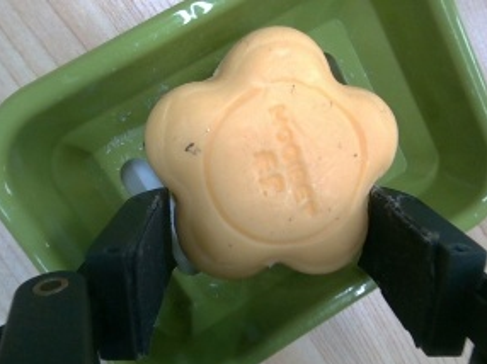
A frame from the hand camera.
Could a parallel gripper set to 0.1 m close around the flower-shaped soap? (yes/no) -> Yes
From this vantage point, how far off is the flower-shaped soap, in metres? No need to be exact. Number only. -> 0.07
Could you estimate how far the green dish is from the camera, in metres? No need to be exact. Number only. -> 0.10
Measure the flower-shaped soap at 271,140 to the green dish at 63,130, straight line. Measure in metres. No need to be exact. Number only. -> 0.06
